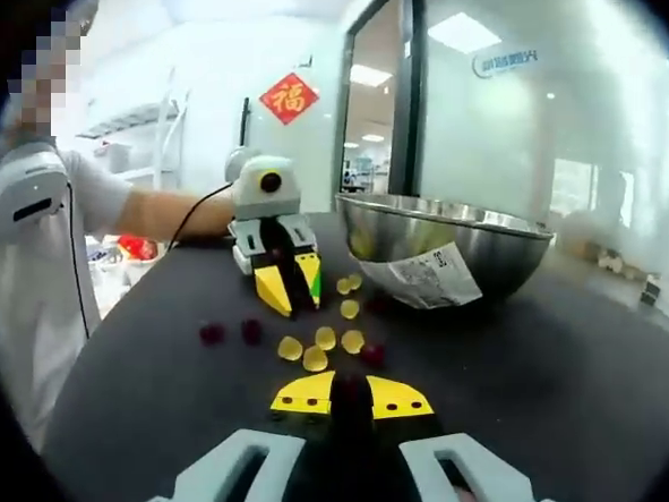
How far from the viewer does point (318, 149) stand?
5.613 feet

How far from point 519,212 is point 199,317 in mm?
668

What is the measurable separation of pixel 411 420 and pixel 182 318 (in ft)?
0.578

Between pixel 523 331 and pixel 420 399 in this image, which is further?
pixel 523 331

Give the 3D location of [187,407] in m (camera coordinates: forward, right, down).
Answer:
(0.083, -0.075, 0.075)

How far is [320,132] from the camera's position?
5.477 ft

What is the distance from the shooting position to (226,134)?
1586 millimetres

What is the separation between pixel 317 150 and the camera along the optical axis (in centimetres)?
171.2

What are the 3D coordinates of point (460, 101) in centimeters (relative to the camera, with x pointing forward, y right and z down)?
(59.0, 39.9, -49.7)

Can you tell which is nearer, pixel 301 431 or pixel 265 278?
pixel 301 431

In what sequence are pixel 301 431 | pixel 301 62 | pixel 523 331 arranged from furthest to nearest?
1. pixel 301 62
2. pixel 523 331
3. pixel 301 431

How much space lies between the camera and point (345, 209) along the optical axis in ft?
0.609

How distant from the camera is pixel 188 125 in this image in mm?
1514

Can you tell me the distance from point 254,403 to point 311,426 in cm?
5.0

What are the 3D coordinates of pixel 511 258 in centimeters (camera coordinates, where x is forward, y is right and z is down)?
(11.4, 10.5, 0.4)

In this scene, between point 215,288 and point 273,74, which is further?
point 273,74

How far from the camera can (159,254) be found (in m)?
1.317

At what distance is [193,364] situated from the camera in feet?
0.376

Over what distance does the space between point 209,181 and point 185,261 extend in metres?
1.712

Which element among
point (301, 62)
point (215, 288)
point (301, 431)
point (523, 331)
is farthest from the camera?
point (301, 62)

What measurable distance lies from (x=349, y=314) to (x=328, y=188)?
1.725m

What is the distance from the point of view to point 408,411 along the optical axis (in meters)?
0.069

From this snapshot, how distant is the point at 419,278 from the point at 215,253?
0.942 ft
